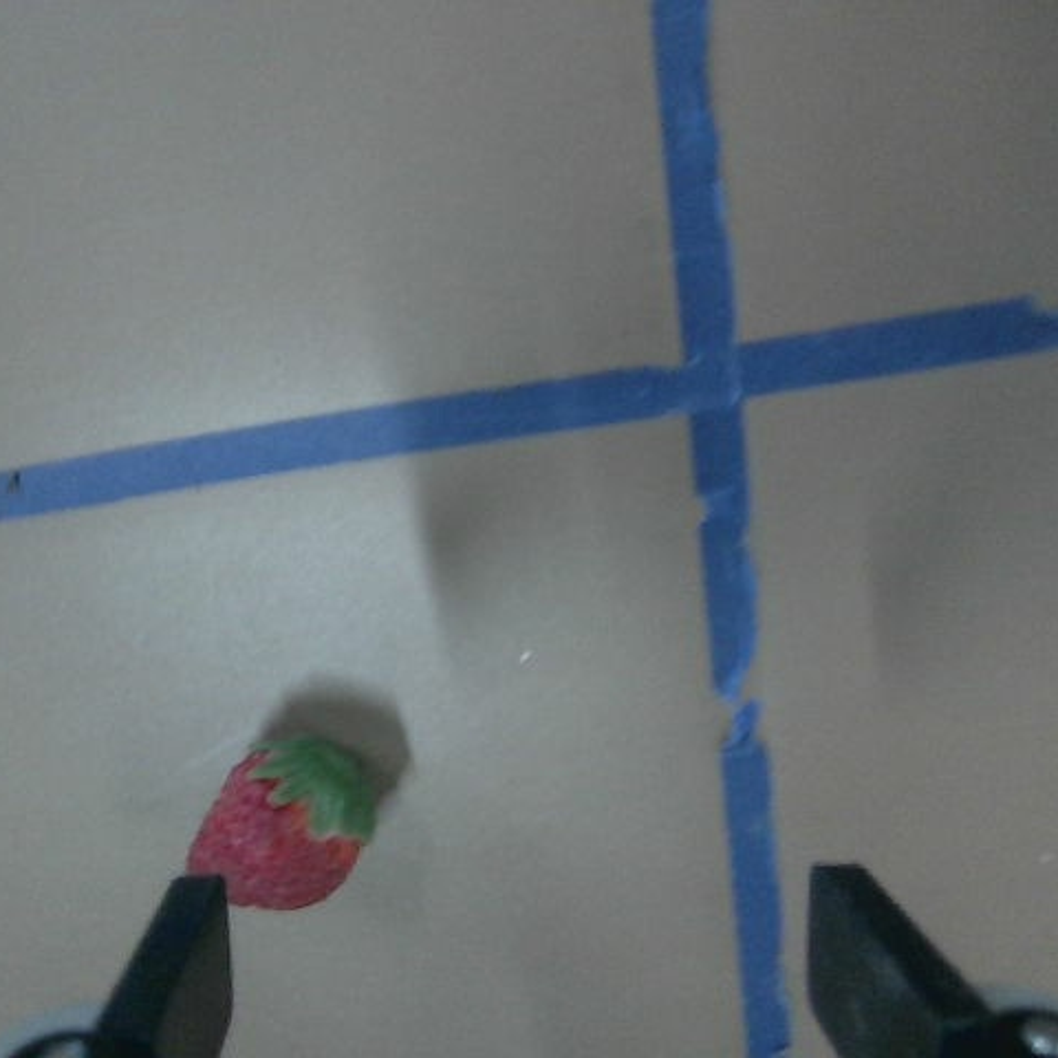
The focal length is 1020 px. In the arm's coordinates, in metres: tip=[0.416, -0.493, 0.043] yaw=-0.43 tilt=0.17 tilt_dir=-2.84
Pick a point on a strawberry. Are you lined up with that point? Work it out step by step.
Strawberry: pixel (287, 827)
Where the gripper would land: (528, 761)
Error right in the picture ≈ -0.047 m
Error up in the picture ≈ -0.008 m
Picture right, in the arm's axes = (cos(yaw), sin(yaw)) = (cos(-0.43), sin(-0.43)) = (0.909, -0.417)
Picture up, in the arm's axes = (-sin(yaw), cos(yaw)) = (0.417, 0.909)
Move = error right × picture right + error up × picture up = -0.047 × (0.909, -0.417) + (-0.008) × (0.417, 0.909) = (-0.046, 0.012) m
New position = tip + move = (0.416, -0.493) + (-0.046, 0.012) = (0.370, -0.481) m
Length of the move = √((-0.046)² + 0.012²) = 0.048 m
Lined up (within 0.02 m)? 0.048 ≥ 0.02, so no
